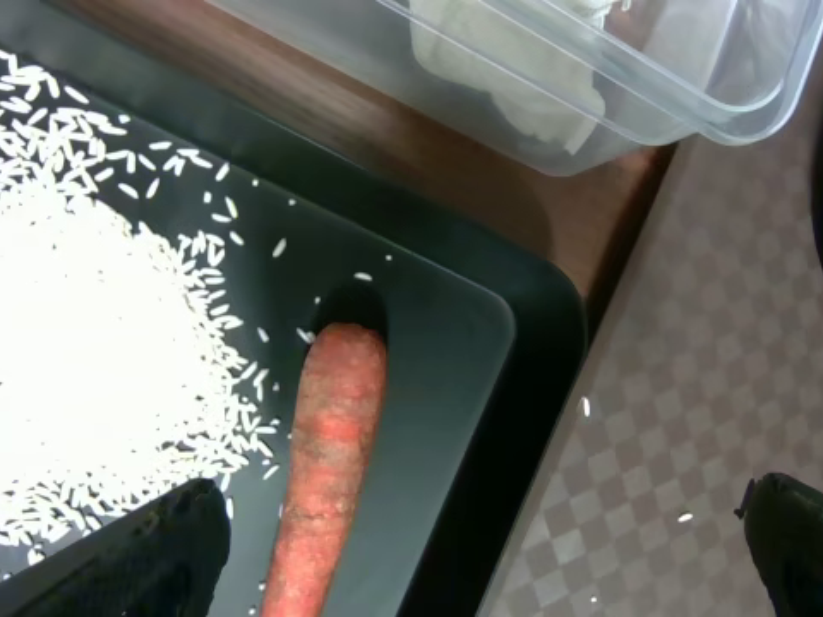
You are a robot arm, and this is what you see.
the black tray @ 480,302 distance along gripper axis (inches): 4.8
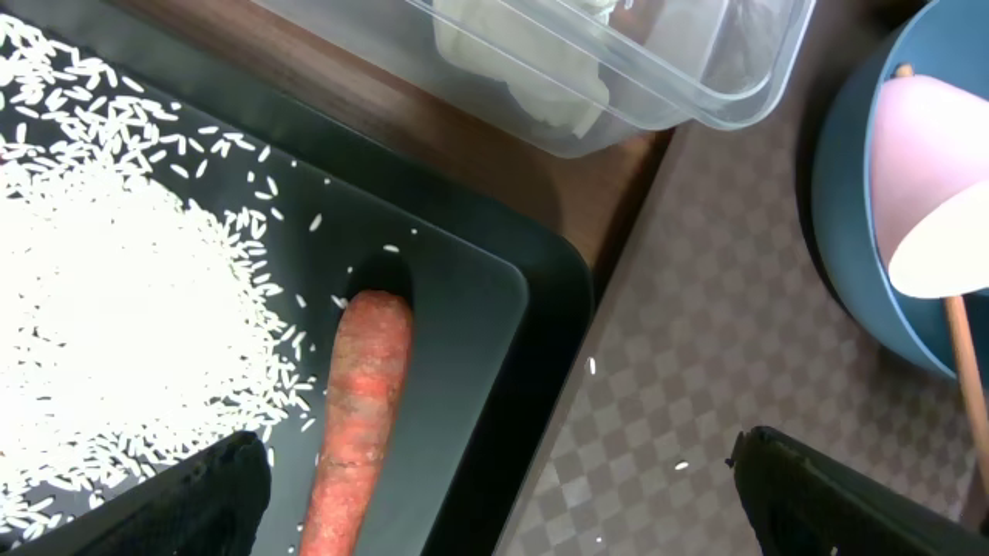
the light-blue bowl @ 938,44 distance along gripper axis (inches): 9.0
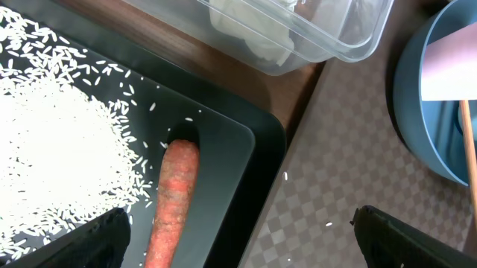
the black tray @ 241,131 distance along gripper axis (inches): 4.8
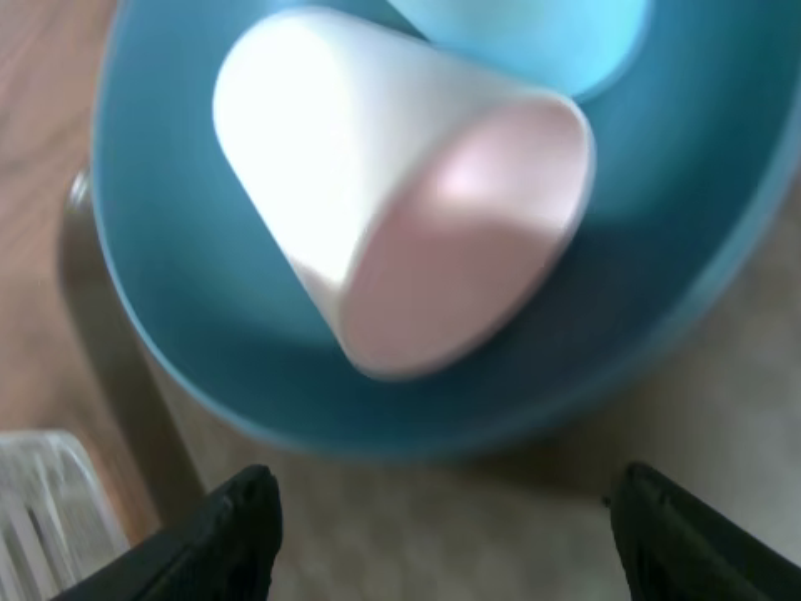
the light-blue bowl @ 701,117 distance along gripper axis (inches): 2.8
